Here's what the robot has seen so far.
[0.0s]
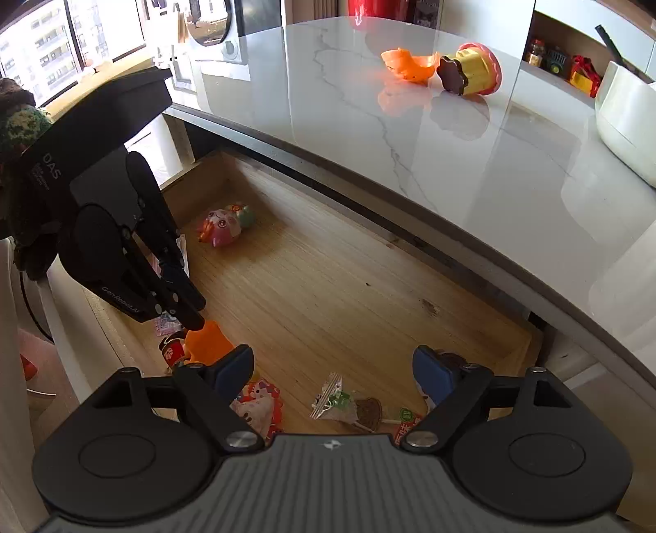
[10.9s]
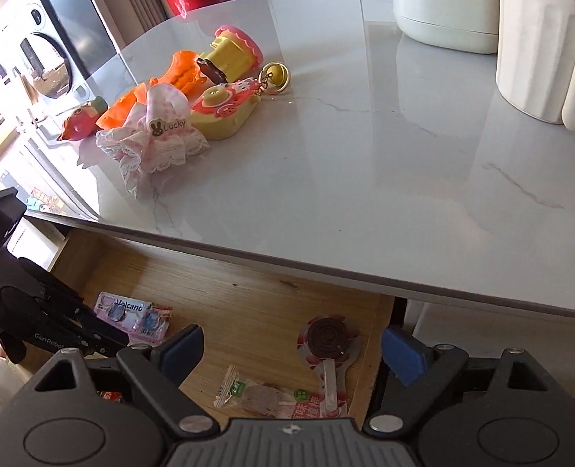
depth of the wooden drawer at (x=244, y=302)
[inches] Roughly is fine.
13

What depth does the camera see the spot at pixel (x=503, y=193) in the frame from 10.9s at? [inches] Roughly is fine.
6

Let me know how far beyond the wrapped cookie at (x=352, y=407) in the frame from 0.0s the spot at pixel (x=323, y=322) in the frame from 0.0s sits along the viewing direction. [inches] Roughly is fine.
2

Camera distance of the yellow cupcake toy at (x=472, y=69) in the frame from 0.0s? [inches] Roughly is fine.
7

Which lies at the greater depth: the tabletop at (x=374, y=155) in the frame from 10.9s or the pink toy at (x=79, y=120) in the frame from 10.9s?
pink toy

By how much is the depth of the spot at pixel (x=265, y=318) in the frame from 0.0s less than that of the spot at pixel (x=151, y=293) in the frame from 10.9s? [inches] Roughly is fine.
3

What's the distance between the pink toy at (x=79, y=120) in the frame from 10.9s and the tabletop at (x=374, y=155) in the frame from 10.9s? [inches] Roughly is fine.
12

